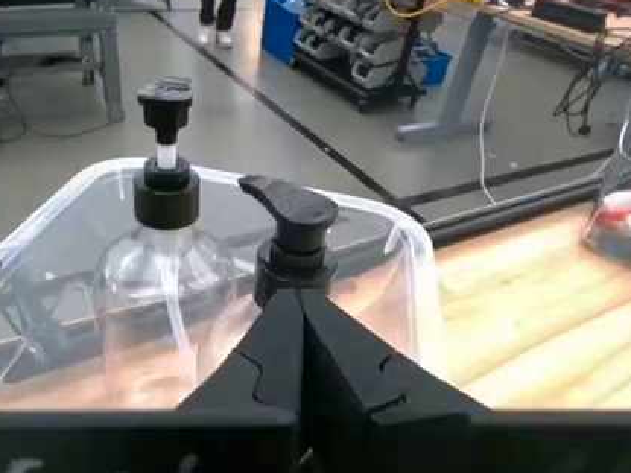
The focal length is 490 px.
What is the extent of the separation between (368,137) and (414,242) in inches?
102.99

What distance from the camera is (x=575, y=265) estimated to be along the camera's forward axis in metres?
0.529

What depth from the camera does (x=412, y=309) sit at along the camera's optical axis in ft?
0.694

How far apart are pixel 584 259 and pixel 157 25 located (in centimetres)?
424.9

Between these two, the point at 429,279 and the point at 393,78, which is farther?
the point at 393,78

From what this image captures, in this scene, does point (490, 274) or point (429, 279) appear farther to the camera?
point (490, 274)

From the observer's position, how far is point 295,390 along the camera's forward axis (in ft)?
0.214

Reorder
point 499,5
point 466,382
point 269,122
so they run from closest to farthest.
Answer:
point 466,382 < point 499,5 < point 269,122

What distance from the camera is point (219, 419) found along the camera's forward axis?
0.035m

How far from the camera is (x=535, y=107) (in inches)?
141.07

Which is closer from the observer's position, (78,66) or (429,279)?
(429,279)

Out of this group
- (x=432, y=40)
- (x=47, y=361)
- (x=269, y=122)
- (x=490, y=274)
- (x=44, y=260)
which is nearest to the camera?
(x=44, y=260)

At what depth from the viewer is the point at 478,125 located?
121.59 inches

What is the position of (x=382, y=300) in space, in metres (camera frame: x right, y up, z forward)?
(0.031, -0.030, 0.239)

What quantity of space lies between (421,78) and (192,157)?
1.778 metres

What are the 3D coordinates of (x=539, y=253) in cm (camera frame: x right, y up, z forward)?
(22.8, -1.7, 53.7)

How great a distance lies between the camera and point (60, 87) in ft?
8.956

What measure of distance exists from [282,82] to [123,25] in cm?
165.6

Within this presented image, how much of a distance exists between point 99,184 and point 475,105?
311.0 cm

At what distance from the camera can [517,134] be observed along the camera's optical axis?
312.0 centimetres

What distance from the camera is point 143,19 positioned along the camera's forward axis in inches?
161.34

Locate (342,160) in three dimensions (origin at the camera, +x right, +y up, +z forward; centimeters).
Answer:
(13.0, 38.4, 251.8)

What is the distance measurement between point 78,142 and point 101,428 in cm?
254.9
